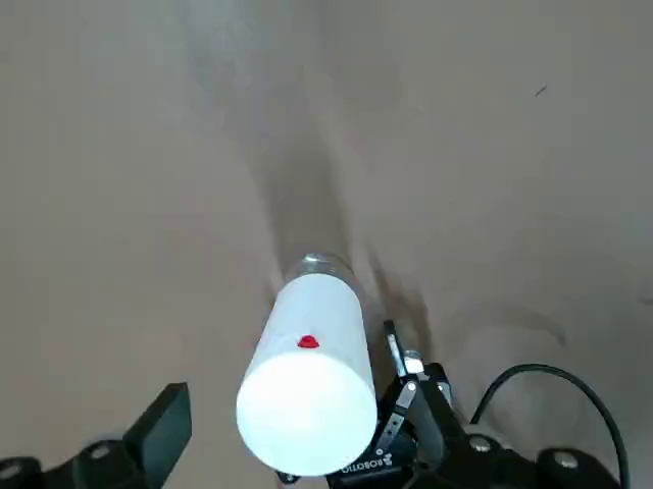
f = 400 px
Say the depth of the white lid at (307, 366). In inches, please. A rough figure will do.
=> 6 inches.
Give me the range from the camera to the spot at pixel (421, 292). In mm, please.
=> The spot at pixel (421, 292) sits about 333 millimetres away.
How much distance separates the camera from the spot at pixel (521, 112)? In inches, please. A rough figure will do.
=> It's 12 inches away.
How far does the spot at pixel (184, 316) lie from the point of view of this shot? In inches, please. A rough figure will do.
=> The spot at pixel (184, 316) sits about 13 inches away.
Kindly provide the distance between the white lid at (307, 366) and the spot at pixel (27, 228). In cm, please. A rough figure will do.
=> roughly 30 centimetres
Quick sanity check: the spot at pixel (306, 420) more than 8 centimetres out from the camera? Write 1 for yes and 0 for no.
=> 1
